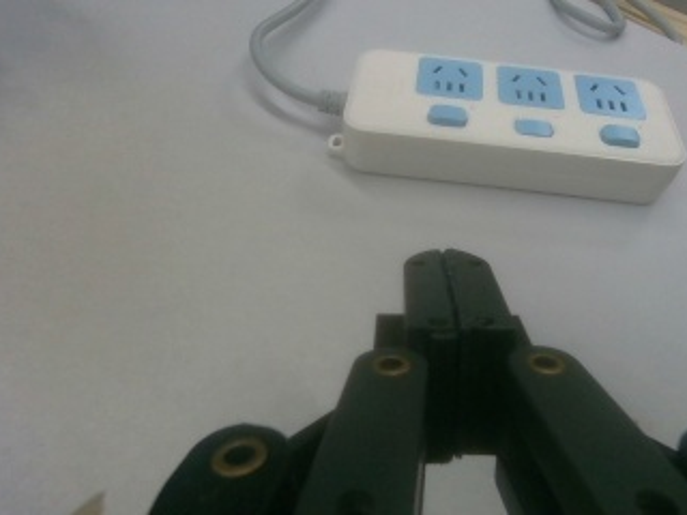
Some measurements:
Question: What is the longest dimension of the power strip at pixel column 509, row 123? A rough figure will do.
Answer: 16 cm

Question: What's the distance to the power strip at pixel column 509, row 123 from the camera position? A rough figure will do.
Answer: 23 cm

